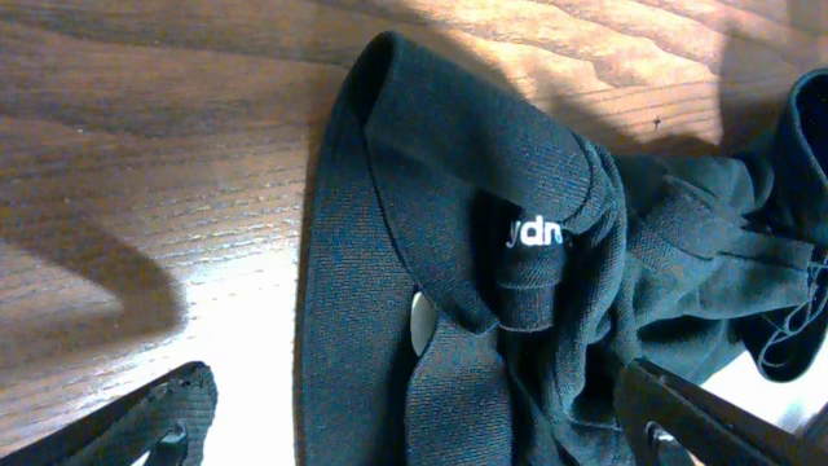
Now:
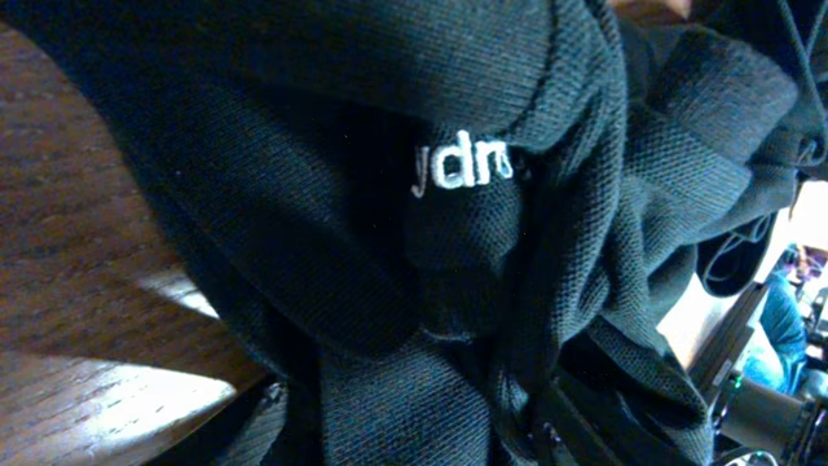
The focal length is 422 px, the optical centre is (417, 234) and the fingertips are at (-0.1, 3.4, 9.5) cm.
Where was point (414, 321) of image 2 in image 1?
[493, 317]
